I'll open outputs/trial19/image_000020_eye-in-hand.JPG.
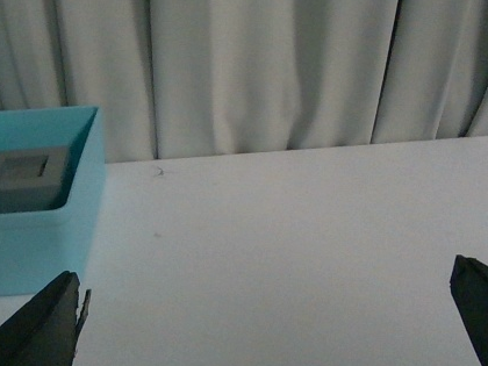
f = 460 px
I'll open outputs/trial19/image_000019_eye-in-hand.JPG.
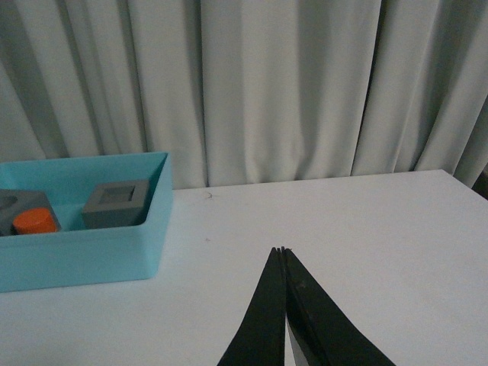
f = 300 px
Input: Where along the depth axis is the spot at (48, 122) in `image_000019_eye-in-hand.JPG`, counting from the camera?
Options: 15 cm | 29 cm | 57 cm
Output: 57 cm
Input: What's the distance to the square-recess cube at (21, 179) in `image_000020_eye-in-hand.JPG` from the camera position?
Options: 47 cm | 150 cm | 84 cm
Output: 47 cm
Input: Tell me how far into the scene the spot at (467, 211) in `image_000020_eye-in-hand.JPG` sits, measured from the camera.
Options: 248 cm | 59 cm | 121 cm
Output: 59 cm
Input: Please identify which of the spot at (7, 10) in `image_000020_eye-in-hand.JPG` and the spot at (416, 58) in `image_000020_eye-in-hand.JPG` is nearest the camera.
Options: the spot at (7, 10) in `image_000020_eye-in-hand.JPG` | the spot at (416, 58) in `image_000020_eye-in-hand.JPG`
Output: the spot at (7, 10) in `image_000020_eye-in-hand.JPG`
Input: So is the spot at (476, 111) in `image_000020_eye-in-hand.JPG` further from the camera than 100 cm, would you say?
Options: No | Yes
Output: No
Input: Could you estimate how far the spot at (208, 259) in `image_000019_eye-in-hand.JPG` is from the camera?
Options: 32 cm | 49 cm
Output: 49 cm
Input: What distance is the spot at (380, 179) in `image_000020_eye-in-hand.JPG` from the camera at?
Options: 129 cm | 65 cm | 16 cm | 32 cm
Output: 65 cm
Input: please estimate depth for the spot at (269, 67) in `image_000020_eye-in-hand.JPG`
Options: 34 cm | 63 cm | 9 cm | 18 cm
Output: 63 cm
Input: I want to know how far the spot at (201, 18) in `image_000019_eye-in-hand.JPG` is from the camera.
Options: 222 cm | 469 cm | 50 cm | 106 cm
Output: 50 cm
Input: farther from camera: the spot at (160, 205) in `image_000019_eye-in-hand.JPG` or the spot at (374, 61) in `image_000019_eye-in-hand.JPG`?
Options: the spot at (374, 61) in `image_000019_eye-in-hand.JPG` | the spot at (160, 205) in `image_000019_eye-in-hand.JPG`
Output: the spot at (374, 61) in `image_000019_eye-in-hand.JPG`
